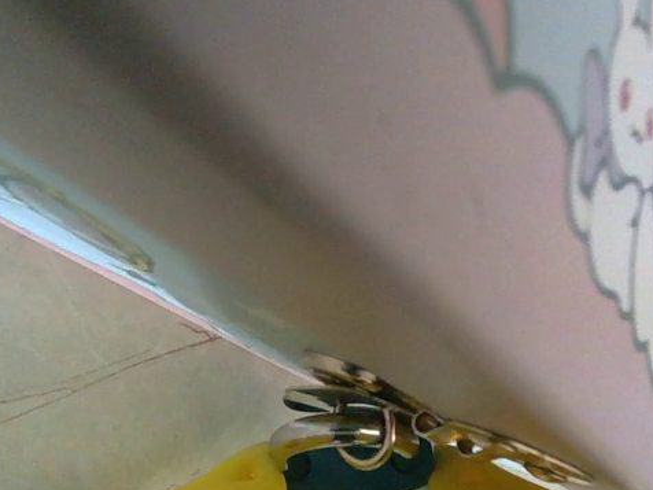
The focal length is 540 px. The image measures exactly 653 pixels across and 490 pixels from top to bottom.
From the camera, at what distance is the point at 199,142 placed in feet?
0.114

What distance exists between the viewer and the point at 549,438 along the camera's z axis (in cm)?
5.7

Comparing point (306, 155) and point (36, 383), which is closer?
point (306, 155)

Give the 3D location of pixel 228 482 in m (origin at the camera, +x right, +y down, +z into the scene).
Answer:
(-0.014, 0.034, 0.077)

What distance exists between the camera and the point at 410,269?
0.132 feet

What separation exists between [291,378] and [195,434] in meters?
0.024

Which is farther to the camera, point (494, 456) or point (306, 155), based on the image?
point (494, 456)

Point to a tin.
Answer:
[376, 192]

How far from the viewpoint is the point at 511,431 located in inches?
2.30

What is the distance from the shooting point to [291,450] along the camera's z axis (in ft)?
0.261

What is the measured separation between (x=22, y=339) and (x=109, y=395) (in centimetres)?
1.7

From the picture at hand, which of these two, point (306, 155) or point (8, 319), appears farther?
point (8, 319)

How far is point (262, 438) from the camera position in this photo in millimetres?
112

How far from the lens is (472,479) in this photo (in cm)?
7.5

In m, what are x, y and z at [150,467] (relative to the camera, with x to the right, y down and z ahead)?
(-0.031, 0.039, 0.094)

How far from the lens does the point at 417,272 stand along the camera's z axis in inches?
1.59
